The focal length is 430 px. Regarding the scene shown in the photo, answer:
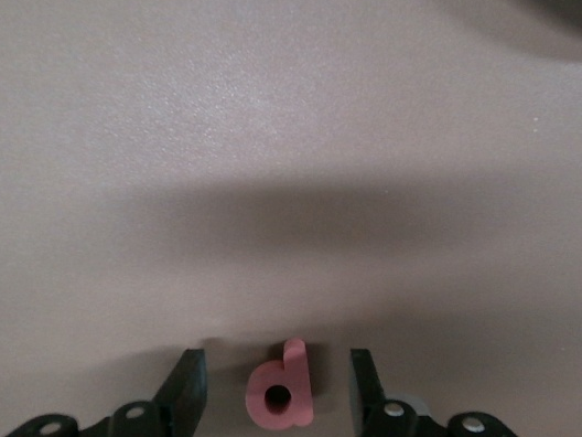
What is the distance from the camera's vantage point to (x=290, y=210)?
162 mm

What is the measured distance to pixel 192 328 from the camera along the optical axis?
0.167m

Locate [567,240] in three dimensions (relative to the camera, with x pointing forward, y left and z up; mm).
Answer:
(166, -110, -9)

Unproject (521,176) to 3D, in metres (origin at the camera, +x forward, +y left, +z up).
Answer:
(0.162, -0.090, 0.016)

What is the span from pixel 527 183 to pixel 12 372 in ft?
0.695

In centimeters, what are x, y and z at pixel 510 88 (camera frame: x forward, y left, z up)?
(15.7, -8.3, 4.9)

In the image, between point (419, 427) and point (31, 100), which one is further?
point (31, 100)

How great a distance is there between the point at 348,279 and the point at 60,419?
10.2 cm

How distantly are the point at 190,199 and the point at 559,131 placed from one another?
14.3 centimetres

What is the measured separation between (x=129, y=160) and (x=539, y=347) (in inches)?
6.98

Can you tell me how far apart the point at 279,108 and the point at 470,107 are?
7.2 centimetres

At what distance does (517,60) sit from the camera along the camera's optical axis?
0.511 ft

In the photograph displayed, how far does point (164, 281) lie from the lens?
164 millimetres

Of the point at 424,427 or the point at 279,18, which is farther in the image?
the point at 279,18

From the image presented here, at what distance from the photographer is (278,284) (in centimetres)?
16.5

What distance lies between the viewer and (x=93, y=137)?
0.513 ft

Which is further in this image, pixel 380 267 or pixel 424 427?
pixel 380 267

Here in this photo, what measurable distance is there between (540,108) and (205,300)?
0.485 feet

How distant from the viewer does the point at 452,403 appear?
0.174 metres

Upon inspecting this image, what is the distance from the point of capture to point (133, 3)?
150mm

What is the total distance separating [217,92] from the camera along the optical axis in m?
0.155
